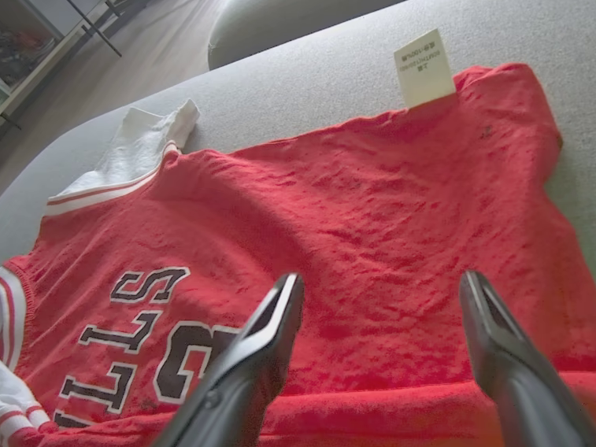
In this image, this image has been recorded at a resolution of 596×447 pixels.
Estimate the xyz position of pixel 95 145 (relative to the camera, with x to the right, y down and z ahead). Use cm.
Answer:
(-22.0, -8.4, 48.5)

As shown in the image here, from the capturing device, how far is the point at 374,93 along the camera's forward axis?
0.259 meters

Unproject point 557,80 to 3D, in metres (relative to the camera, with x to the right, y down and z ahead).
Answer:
(0.135, -0.076, 0.187)

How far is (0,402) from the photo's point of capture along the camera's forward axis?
250 millimetres

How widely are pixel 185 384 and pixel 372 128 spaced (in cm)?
16.6

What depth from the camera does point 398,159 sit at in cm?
20.0

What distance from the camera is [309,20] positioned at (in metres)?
0.561

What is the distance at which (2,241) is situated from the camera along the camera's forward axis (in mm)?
454

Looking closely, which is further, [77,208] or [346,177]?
[77,208]

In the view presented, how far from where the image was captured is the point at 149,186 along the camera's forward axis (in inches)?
12.59

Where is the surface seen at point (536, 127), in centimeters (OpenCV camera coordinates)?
(10.0, -4.1, 15.1)

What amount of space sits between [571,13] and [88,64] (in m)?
2.752

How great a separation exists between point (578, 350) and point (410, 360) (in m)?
0.060

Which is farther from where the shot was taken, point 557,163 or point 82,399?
point 82,399

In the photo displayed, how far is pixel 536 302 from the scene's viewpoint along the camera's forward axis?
121 mm

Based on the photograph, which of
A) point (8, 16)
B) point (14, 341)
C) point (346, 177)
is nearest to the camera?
point (346, 177)

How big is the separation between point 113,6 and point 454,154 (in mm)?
3203

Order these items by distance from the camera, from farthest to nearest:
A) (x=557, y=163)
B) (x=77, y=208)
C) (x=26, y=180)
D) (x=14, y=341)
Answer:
(x=26, y=180), (x=77, y=208), (x=14, y=341), (x=557, y=163)

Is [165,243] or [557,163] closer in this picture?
[557,163]

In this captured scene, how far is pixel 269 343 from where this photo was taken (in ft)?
0.278

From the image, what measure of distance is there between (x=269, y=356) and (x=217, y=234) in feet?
0.557

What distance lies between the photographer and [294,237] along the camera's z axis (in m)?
0.206

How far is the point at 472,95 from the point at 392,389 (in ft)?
0.454
